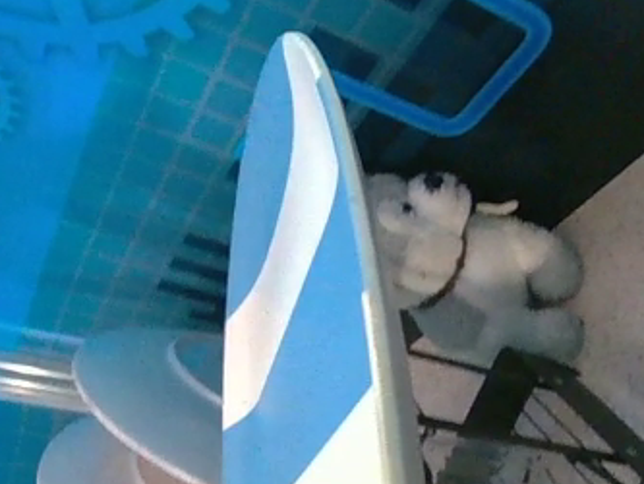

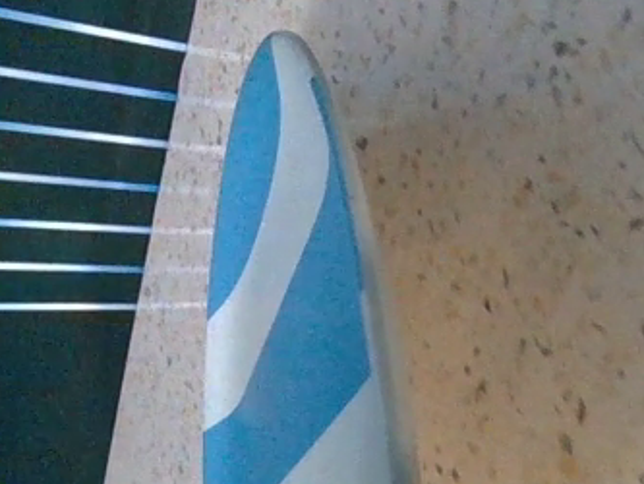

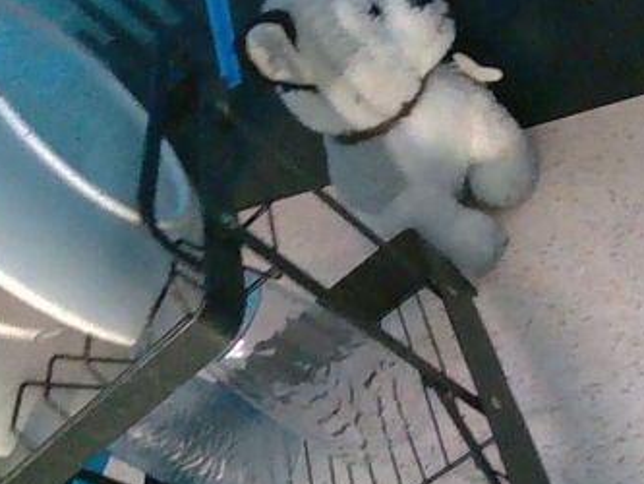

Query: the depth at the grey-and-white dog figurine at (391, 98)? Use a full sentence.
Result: The scene depth at the grey-and-white dog figurine at (391, 98) is 48.1cm.
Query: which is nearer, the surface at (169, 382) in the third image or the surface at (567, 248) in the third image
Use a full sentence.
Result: Of the surface at (169, 382) in the third image and the surface at (567, 248) in the third image, nearest the camera position is the surface at (169, 382) in the third image.
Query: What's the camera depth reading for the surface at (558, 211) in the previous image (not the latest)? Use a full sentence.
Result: The camera is separated from the surface at (558, 211) in the previous image (not the latest) by 12.3cm.
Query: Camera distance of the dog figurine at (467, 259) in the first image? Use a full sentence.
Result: Along the camera's viewing axis, the dog figurine at (467, 259) in the first image is 60.6cm out.
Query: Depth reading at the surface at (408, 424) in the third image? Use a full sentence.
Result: From where the picture was taken, the surface at (408, 424) in the third image is about 47.5cm away.
